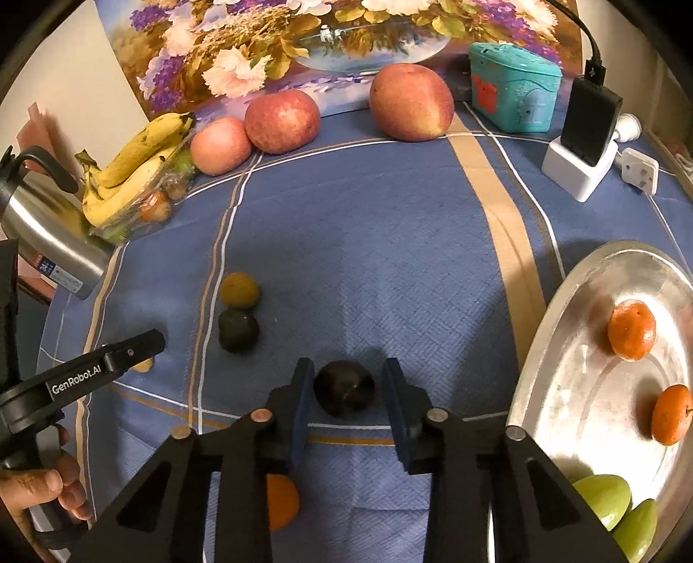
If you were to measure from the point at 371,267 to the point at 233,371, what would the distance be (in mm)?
107

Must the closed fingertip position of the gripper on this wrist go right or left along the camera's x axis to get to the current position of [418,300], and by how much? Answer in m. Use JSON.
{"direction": "right", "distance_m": 0.038}

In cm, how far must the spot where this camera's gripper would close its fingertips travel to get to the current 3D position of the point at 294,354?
3.5

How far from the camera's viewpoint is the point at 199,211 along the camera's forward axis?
0.235 m

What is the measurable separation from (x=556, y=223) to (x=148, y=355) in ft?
0.987

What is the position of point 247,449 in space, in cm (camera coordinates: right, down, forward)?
(-2.7, 4.3, 6.2)

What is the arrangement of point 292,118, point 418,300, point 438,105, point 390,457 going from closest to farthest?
point 390,457
point 418,300
point 438,105
point 292,118

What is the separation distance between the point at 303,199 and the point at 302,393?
0.152m

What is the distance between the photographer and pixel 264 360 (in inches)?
5.90

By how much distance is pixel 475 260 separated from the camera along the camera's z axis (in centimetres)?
13.9

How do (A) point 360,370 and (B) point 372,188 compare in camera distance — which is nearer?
(A) point 360,370

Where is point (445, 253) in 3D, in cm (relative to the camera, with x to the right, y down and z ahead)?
(5.9, -2.6, 14.6)

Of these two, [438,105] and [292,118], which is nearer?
[438,105]

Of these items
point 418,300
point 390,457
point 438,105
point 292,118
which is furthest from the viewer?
point 292,118

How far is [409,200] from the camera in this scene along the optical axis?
0.169 m

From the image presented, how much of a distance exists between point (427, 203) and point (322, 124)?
17.7cm

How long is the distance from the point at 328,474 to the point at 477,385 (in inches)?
3.47

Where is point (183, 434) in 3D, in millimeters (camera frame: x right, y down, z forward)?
(-50, 42, 63)

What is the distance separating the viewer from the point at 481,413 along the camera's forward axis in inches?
4.29

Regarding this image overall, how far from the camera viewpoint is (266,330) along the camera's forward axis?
0.157 m

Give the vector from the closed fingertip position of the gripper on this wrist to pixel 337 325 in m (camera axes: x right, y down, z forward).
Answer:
(-0.005, -0.021, 0.018)

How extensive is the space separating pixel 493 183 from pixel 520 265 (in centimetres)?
7.1

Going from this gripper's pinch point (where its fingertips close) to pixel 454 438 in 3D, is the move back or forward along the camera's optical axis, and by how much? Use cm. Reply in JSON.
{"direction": "back", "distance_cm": 6.4}

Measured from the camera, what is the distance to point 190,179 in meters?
0.260

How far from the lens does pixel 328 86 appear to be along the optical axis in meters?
0.229

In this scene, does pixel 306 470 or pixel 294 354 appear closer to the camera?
pixel 306 470

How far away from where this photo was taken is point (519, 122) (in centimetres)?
17.2
